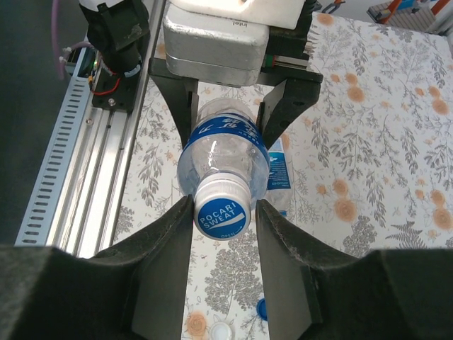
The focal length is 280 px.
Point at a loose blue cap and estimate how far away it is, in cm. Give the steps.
Location: (260, 309)
Endpoints: (260, 300), (262, 319)
Size in pixels = √((262 - 260)² + (319 - 300)²) = 19 px
True size ≈ 2.7 cm
Distance from the camera = focal length · true size / size in pixels = 280 · 2.7 / 19 = 39.8 cm
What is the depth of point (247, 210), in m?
0.142
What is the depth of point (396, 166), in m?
0.542
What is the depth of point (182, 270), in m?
0.110
